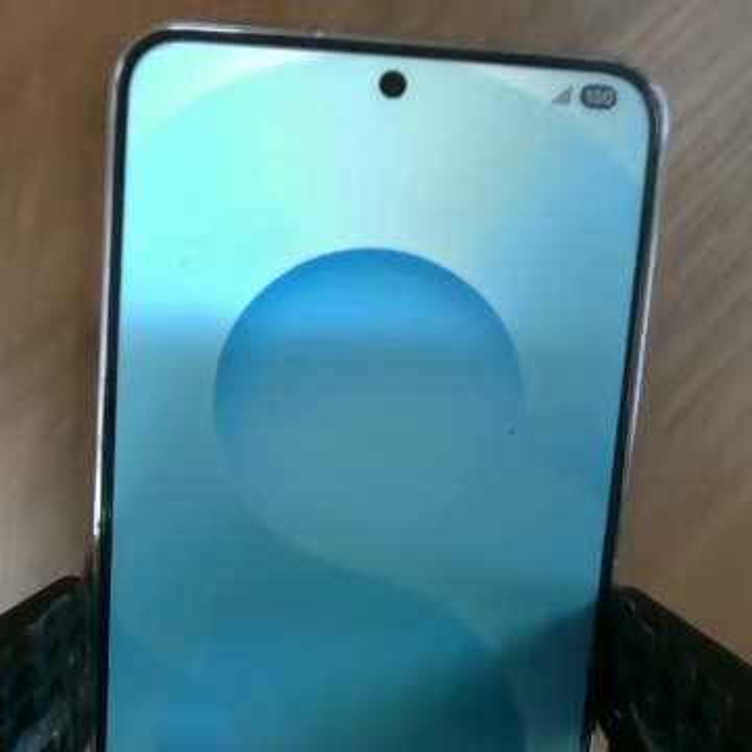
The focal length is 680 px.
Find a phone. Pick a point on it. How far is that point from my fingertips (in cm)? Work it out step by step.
Where the fingertips would meet: at (346, 617), depth ≈ 9.5 cm
Phone: at (385, 195), depth ≈ 8.1 cm
Ahead = object depth − fingertip depth = 8.1 − 9.5 = -1.4 cm
Right of the fingertips ≈ 0.5 cm
Down from the fingertips ≈ -5.5 cm
Total distance = √(ahead² + right² + down²) = √((-1.4)² + 0.5² + (-5.5)²) = 5.7 cm
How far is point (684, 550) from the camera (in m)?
0.109
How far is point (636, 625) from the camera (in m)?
0.086
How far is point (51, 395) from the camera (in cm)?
9.3
